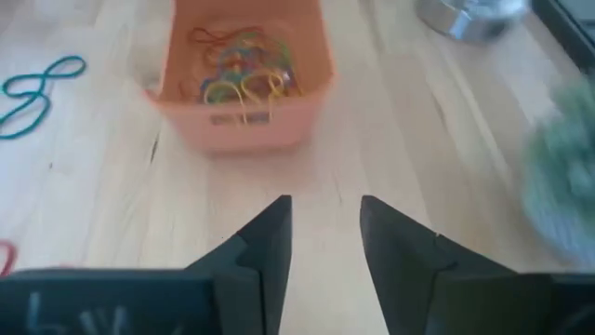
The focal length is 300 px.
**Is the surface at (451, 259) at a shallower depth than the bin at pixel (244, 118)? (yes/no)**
yes

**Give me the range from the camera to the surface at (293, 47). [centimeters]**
Looks like 34.5 cm.

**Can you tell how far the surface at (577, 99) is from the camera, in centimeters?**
The surface at (577, 99) sits about 20.4 cm away.

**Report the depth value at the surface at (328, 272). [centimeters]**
23.3 cm.

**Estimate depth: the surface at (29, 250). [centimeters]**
It's about 22.9 cm away.

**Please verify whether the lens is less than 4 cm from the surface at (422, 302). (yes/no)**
no

